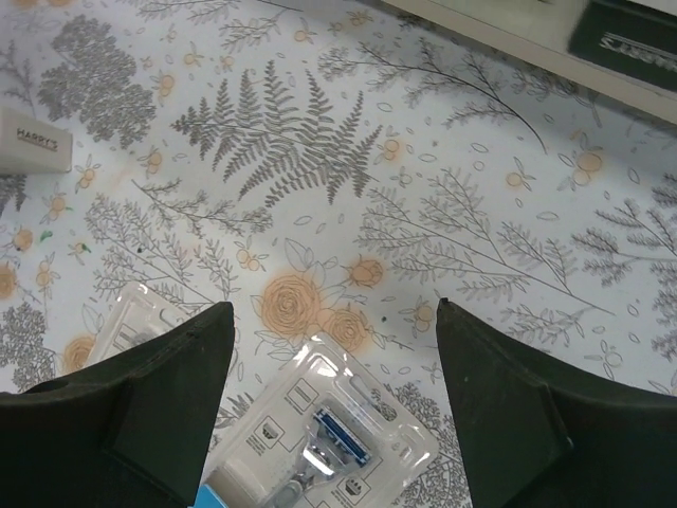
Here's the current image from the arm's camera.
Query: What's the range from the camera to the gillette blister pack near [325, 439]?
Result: Approx. 25 cm.
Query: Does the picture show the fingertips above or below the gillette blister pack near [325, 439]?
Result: Above.
